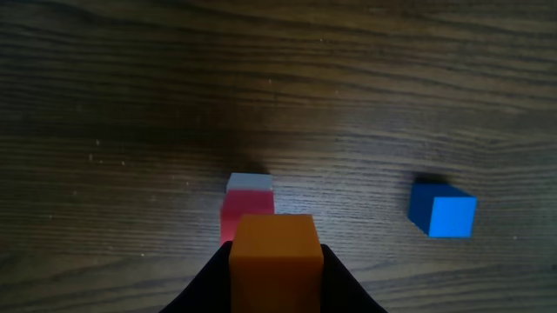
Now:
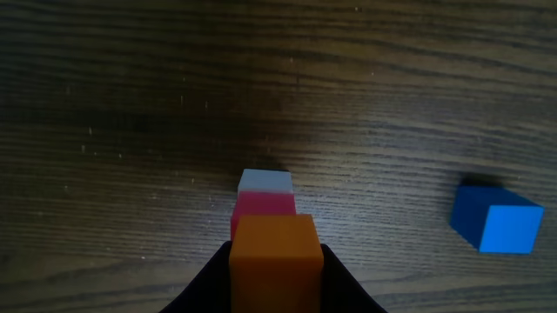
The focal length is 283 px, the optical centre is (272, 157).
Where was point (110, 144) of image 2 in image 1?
[115, 153]
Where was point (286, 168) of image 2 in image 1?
[268, 171]
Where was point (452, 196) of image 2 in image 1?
[408, 192]
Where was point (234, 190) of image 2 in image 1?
[223, 192]
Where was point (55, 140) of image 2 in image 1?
[66, 150]
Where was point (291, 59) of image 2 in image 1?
[269, 80]
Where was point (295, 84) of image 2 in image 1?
[273, 101]
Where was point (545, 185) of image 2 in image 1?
[482, 182]
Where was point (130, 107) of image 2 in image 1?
[133, 121]
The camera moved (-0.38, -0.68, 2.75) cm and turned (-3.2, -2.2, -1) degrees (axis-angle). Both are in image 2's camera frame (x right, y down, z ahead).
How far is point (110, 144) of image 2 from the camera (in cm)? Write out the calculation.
Match in image 1: (115, 153)
Lens distortion: small
Without the rotation = (115, 153) rotated by (3.2, 2.2, 1) degrees = (129, 135)
Disparity in x = 129 - 110 = 19 px
Pixels from centre = 129 - 272 = -143 px
Depth = (focal length * move right - pixels from centre * move ahead) / disparity = (283 * (-0.38) - (-143) * 2.75) / 19 = (-107.54 - (-393.25)) / 19 = 285.71 / 19 = 15.0 cm
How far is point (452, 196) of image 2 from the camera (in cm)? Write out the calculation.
Match in image 1: (408, 192)
Lens distortion: small
Without the rotation = (408, 192) rotated by (3.2, 2.2, 1) degrees = (420, 179)
Disparity in x = 420 - 452 = -32 px
Pixels from centre = 420 - 272 = 148 px
Depth = (focal length * move right - pixels from centre * move ahead) / disparity = (283 * (-0.38) - 148 * 2.75) / (-32) = (-107.54 - 407) / (-32) = -514.54 / (-32) = 16.1 cm
